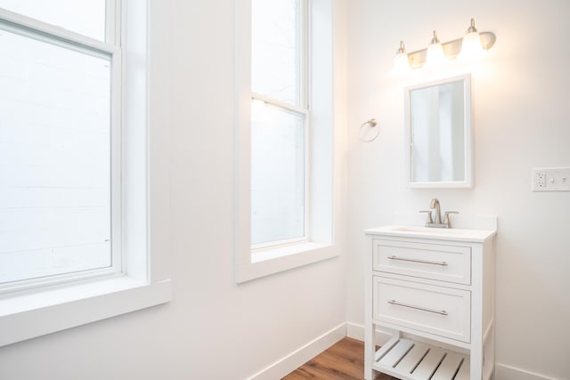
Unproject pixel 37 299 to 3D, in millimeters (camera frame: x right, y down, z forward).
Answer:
(-774, 343, 1022)

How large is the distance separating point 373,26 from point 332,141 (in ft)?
2.75

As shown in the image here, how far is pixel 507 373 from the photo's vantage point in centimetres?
173

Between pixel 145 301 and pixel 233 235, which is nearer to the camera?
pixel 145 301

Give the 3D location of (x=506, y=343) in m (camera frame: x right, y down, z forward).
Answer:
(1.18, 0.82, 1.75)

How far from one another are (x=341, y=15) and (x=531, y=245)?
1.83m

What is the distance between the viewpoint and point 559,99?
1.61 metres

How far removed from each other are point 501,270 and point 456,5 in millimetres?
1519

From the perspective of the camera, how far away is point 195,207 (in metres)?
1.37

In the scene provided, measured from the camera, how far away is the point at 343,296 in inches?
91.0

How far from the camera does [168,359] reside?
4.17ft

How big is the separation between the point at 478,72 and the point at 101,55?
1876mm

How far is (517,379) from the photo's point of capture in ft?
5.60

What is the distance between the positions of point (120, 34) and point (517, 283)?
7.26 ft

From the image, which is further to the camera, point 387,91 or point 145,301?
point 387,91

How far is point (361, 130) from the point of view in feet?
7.41

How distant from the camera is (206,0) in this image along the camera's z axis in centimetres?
141

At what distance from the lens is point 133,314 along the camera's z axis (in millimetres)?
1164

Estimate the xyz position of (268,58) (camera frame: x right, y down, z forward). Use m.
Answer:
(-0.10, -0.81, 2.00)

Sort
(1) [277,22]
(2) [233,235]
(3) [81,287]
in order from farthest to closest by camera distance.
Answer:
(1) [277,22] → (2) [233,235] → (3) [81,287]

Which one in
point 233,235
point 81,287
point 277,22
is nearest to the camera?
point 81,287

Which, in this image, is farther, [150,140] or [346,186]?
[346,186]

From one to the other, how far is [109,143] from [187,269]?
23.0 inches
